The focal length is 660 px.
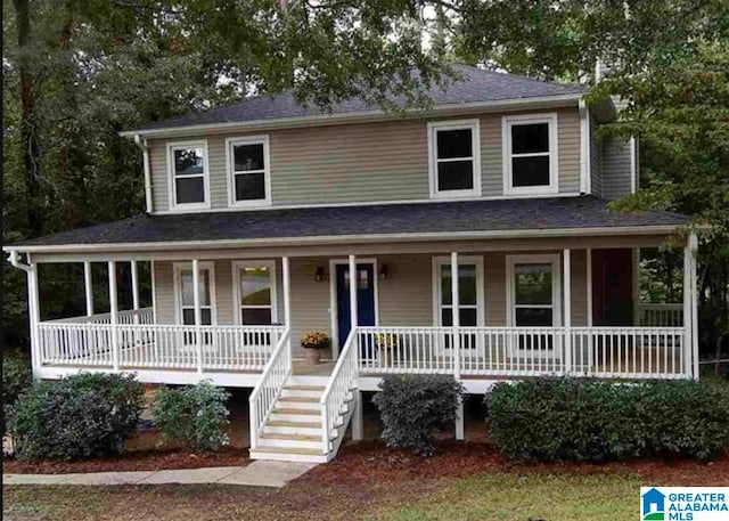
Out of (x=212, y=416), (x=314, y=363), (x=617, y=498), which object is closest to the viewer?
(x=617, y=498)

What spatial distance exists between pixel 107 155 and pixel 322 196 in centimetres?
1000

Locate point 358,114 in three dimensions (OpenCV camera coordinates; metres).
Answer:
(-0.13, -3.01, 13.53)

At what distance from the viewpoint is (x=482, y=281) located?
500 inches

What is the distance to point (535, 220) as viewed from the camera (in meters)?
11.3

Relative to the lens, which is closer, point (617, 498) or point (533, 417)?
point (617, 498)

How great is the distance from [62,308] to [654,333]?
16.8 metres

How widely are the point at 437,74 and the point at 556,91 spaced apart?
2267 millimetres

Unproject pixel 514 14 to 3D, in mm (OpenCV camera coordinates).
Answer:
(2698, -4432, 11820)

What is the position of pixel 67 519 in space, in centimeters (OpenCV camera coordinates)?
(-352, 306, 778)

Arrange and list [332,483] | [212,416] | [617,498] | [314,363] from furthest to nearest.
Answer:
[314,363] > [212,416] > [332,483] > [617,498]

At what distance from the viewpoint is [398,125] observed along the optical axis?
13.6 meters

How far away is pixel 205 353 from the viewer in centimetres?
1335

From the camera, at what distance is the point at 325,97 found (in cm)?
1294

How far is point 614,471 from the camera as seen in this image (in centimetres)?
904

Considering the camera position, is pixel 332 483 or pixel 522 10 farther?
pixel 522 10

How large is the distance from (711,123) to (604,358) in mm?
4215

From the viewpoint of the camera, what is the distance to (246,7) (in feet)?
37.0

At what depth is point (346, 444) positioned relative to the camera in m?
11.5

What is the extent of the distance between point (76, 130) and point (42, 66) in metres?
2.93

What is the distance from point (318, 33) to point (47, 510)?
8.70m

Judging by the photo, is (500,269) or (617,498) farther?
(500,269)

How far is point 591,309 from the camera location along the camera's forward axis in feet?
39.5
